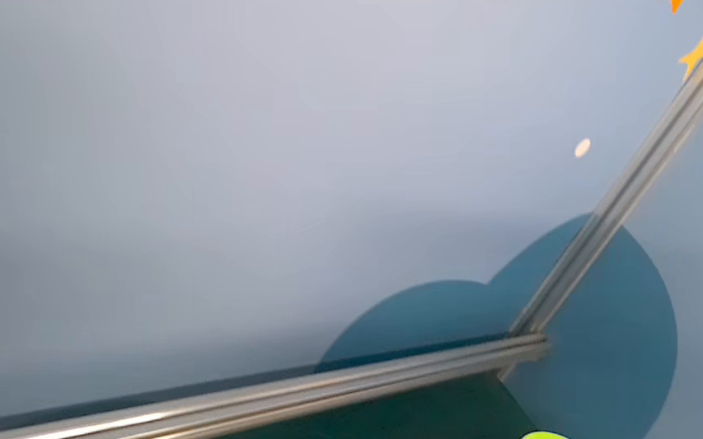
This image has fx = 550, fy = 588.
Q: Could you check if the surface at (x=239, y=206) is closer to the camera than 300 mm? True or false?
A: False
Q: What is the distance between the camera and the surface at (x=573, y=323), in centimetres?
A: 87.0 cm
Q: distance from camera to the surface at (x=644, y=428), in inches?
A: 30.1 in
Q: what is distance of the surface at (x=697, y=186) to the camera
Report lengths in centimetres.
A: 72.8 cm
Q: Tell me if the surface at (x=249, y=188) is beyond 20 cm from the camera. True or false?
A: True
